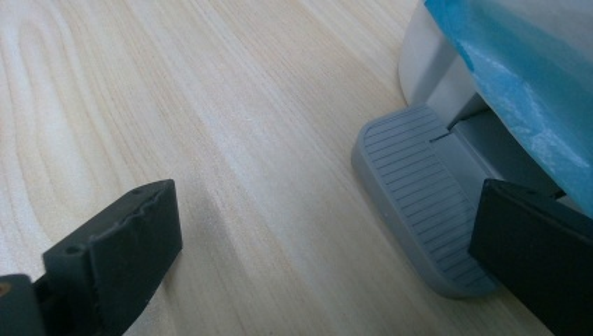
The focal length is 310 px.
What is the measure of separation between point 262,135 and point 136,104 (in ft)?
0.173

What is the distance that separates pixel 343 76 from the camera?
0.469 ft

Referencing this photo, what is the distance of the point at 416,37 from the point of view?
116 mm

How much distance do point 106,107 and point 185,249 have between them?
0.068 meters

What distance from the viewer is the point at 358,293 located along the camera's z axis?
0.098 metres

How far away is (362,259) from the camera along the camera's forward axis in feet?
0.340

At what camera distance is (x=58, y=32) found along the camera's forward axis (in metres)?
0.137

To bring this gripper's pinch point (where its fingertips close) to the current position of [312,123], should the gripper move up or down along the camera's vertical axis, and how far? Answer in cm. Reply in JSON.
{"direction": "up", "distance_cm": 2.5}

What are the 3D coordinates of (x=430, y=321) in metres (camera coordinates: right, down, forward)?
(0.043, 0.049, 0.097)

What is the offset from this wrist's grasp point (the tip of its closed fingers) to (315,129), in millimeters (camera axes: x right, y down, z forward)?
(-1, -22, 14)

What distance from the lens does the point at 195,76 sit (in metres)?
0.133

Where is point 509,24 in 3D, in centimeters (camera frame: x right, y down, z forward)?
(5.3, -3.5, 7.5)

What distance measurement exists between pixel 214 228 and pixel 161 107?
0.057 metres

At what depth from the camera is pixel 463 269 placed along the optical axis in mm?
91

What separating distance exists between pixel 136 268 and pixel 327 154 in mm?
79

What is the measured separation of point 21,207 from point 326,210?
0.334ft

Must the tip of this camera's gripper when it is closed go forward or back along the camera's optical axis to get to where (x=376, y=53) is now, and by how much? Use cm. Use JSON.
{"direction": "forward", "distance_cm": 4.1}

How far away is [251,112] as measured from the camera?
0.418 ft

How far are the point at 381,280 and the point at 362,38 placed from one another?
0.391 ft

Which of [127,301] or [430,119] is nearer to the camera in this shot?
[127,301]

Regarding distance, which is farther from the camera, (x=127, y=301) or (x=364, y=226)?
(x=364, y=226)

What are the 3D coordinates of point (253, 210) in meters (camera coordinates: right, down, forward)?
(-0.015, 0.015, 0.108)

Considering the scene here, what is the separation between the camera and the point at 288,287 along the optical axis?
9.7 cm

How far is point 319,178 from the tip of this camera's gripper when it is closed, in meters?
0.005

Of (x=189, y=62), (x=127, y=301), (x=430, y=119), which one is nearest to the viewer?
(x=127, y=301)

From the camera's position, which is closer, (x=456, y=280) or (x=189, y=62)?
(x=456, y=280)

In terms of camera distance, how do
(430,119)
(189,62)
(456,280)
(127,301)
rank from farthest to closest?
(189,62) → (430,119) → (456,280) → (127,301)
